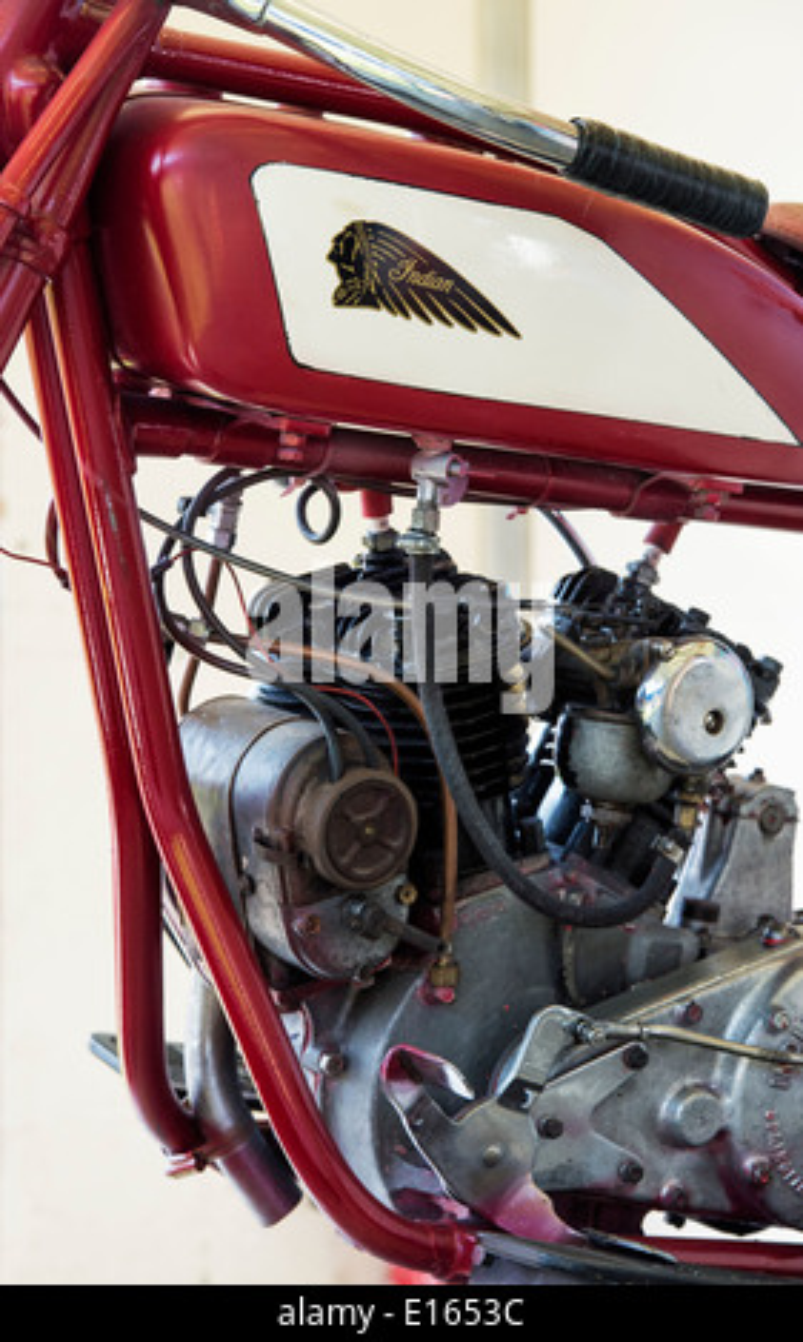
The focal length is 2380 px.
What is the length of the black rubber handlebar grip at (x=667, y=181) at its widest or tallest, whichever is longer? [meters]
Around 0.11 m

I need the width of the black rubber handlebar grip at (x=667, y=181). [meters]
Around 0.03 m

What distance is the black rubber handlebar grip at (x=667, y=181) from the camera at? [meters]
Around 1.35 m

